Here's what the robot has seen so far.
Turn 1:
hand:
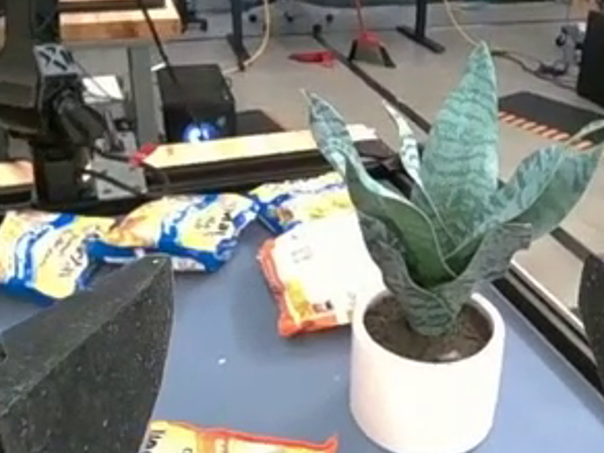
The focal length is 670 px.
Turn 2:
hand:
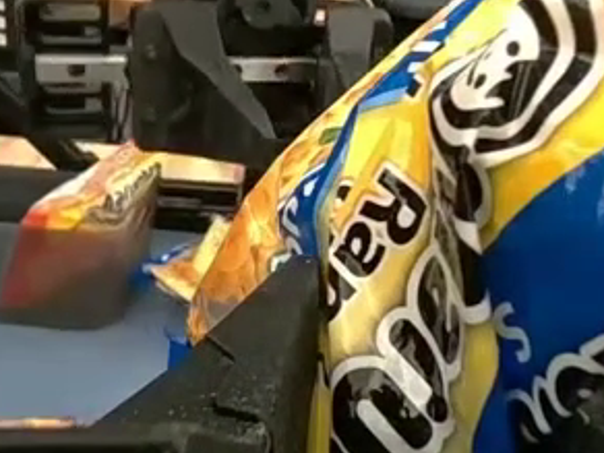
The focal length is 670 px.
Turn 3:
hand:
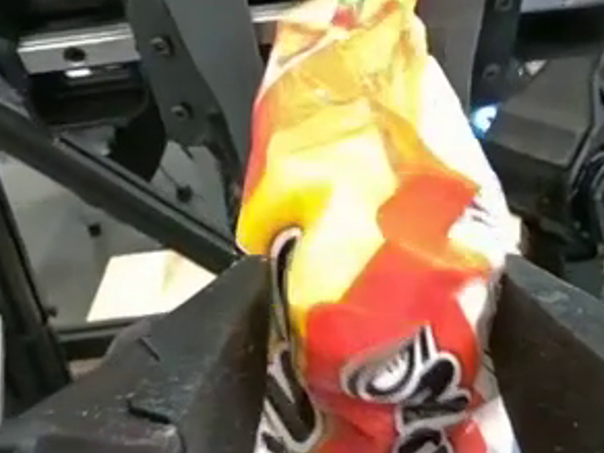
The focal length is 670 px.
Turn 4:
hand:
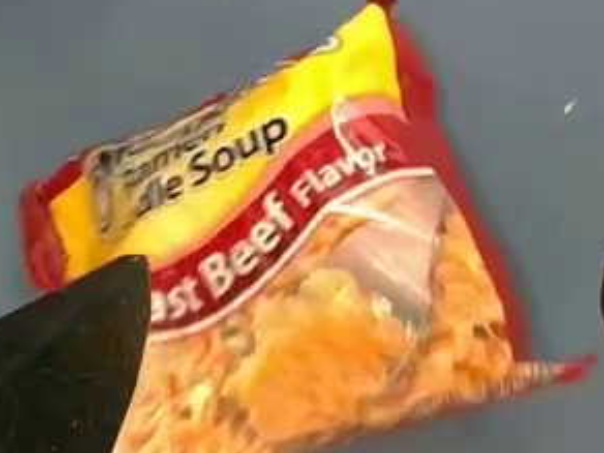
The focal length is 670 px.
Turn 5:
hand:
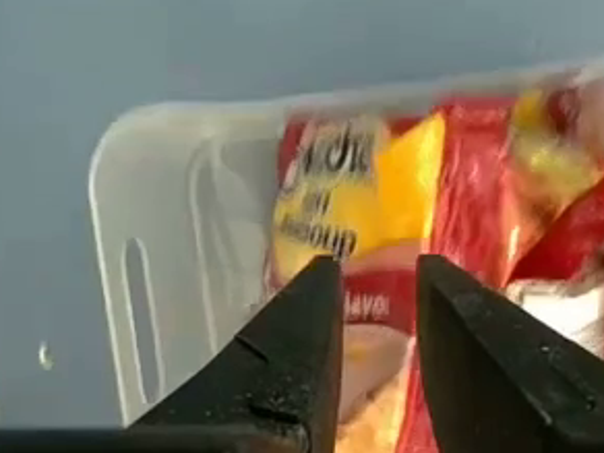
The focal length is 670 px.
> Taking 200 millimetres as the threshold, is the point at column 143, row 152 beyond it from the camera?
Yes.
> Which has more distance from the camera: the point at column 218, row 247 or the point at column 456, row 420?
The point at column 218, row 247.
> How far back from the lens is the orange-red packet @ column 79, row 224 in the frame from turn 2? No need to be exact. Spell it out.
Four hundred forty millimetres.
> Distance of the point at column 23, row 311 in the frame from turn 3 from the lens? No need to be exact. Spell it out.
Four hundred sixteen millimetres.
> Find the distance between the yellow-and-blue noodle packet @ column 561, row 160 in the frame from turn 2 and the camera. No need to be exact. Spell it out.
Seventy-two millimetres.
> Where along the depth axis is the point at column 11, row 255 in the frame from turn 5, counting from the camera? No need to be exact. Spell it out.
Three hundred one millimetres.
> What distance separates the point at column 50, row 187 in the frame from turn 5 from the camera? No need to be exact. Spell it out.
Two hundred ninety-five millimetres.
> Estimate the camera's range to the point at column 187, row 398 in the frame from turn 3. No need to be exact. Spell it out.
Sixty-five millimetres.
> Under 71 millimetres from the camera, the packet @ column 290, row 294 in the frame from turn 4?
No.
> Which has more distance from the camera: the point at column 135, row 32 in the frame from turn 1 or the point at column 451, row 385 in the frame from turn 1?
The point at column 135, row 32 in the frame from turn 1.
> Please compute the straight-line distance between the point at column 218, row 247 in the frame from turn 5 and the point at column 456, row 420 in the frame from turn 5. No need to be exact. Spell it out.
Two hundred thirteen millimetres.
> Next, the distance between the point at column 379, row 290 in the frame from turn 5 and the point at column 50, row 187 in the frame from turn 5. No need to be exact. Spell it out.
One hundred eighty-seven millimetres.
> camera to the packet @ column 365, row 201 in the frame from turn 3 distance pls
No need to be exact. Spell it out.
Ninety-five millimetres.
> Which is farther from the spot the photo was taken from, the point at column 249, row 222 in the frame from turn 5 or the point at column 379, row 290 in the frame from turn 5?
The point at column 249, row 222 in the frame from turn 5.
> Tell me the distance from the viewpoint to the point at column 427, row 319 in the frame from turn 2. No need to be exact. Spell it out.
Eighty-two millimetres.
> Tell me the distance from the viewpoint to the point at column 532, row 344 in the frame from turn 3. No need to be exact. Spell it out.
Eighty-eight millimetres.
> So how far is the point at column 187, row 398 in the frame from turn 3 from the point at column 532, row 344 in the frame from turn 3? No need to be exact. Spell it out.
Forty-seven millimetres.
